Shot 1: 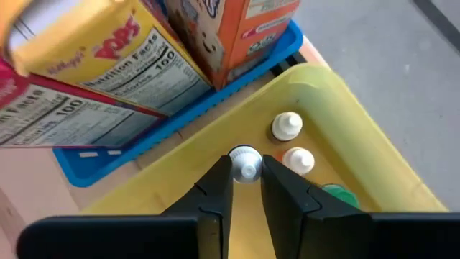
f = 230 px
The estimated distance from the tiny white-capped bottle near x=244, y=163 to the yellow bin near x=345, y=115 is 65 millimeters.
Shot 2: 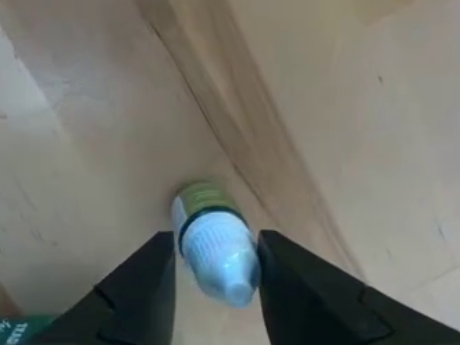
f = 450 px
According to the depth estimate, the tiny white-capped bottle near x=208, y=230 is 102 millimeters from the camera.
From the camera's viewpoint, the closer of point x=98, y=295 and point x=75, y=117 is point x=98, y=295.
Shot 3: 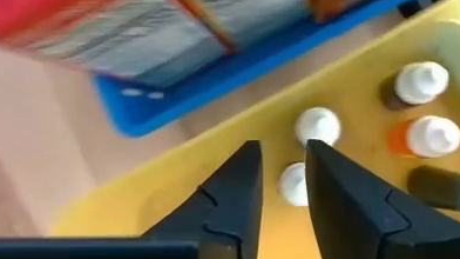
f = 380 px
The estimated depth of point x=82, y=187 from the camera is 199 millimeters.
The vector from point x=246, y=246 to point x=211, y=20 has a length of 83 millimeters.
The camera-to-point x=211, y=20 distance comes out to 129 millimeters.
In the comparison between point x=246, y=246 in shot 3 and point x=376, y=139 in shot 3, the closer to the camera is point x=246, y=246 in shot 3.
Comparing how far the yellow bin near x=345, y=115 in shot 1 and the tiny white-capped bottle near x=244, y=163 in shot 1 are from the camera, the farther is the yellow bin.
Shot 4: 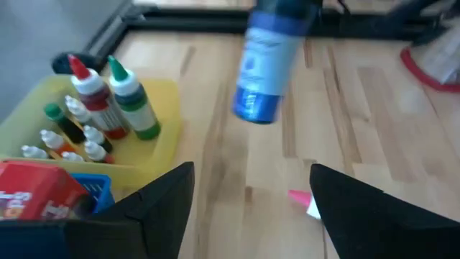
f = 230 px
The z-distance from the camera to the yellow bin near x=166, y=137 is 268 millimeters.
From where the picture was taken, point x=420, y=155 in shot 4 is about 297 millimeters away.
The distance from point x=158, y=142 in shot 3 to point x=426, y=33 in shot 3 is 135 millimeters.
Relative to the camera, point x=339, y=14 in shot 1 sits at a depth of 1112 millimeters.
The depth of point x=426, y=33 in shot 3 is 150 millimeters.
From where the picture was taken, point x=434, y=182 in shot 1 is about 983 millimeters away.
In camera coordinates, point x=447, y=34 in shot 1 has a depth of 1094 millimeters.
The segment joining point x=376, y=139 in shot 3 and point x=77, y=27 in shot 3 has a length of 151 millimeters.
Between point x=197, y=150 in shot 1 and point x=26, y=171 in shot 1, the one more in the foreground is point x=197, y=150 in shot 1.
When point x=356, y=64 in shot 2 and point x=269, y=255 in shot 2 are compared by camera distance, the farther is point x=356, y=64 in shot 2.
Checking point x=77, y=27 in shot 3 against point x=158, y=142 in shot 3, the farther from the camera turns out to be point x=158, y=142 in shot 3.
